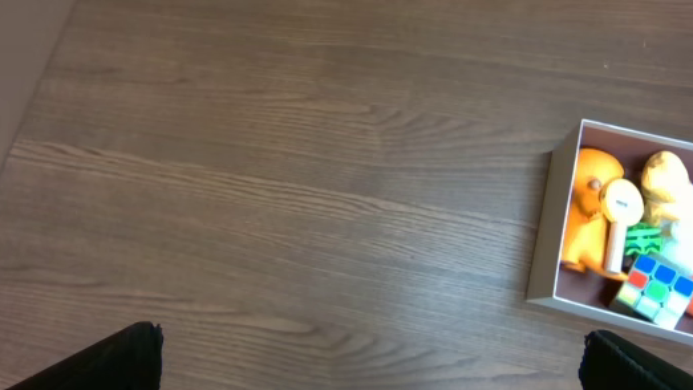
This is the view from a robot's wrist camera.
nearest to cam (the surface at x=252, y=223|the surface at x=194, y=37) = the surface at x=252, y=223
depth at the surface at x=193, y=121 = 59 cm
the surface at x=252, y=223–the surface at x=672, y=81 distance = 57 cm
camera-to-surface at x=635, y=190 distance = 44 cm
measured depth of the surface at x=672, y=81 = 53 cm
